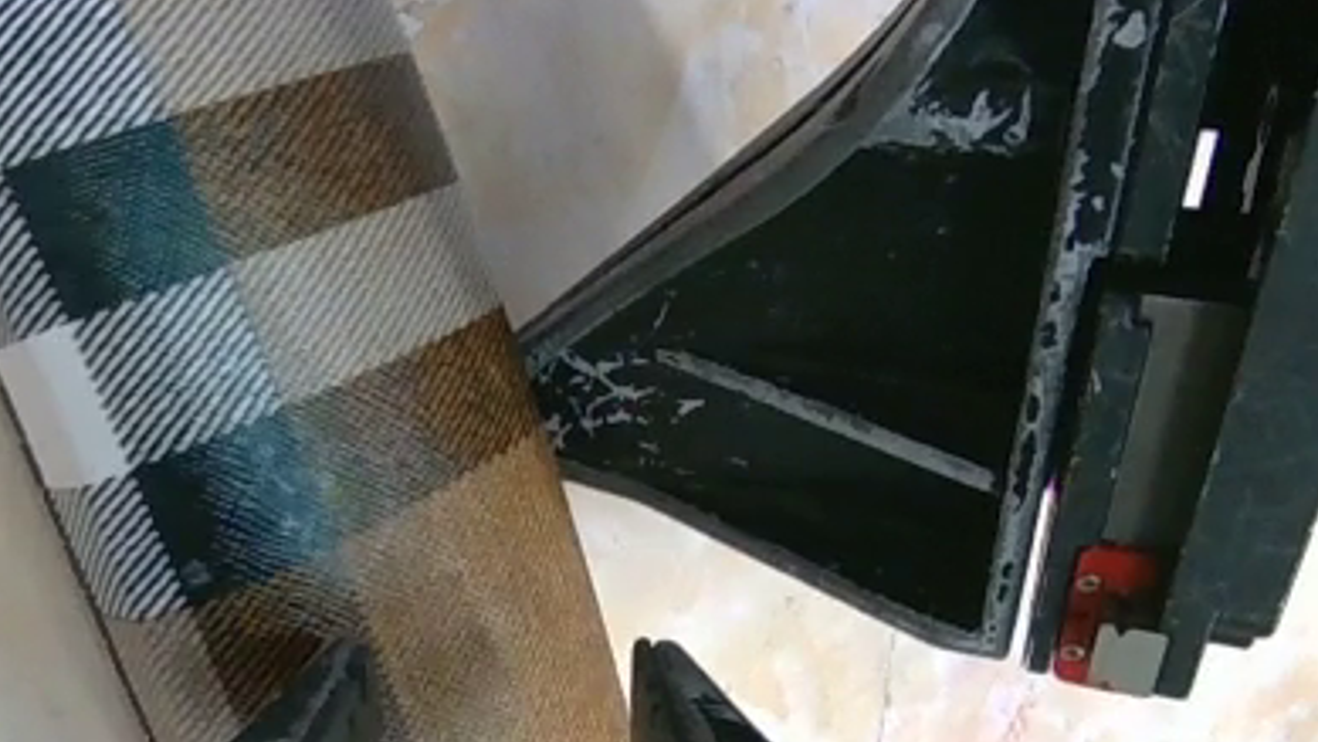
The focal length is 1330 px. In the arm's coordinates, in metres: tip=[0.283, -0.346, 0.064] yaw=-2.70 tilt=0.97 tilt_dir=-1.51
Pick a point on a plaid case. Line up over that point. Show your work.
Plaid case: at (157, 113)
Spot straight below the gripper: (462, 667)
Offset right in the picture: about -0.037 m
Offset up in the picture: about 0.060 m
Picture right, in the arm's axes = (cos(yaw), sin(yaw)) = (cos(-2.70), sin(-2.70)) = (-0.904, -0.427)
Picture up, in the arm's axes = (-sin(yaw), cos(yaw)) = (0.427, -0.904)
Move = offset right * picture right + offset up * picture up = -0.037 * (-0.904, -0.427) + 0.060 * (0.427, -0.904) = (0.059, -0.038) m
Target = tip + move = (0.283, -0.346) + (0.059, -0.038) = (0.342, -0.384) m
Distance to move = sqrt(0.059^2 + (-0.038)^2) = 0.070 m
Lined up to begin with (within 0.02 m)? 0.070 >= 0.02, so no
